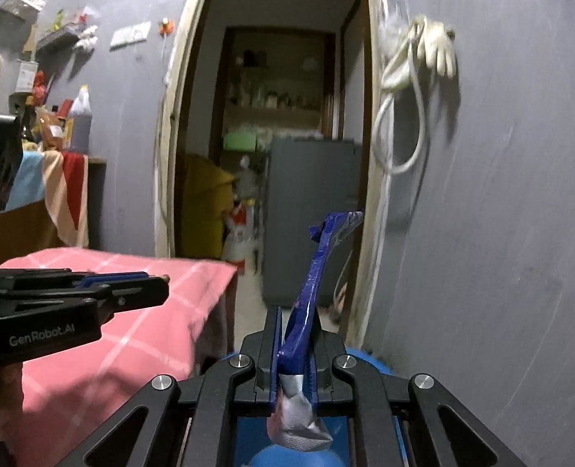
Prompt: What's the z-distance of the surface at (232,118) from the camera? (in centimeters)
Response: 186.0 cm

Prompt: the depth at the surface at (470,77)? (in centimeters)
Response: 42.6 cm

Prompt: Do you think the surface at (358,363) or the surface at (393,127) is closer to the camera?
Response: the surface at (358,363)

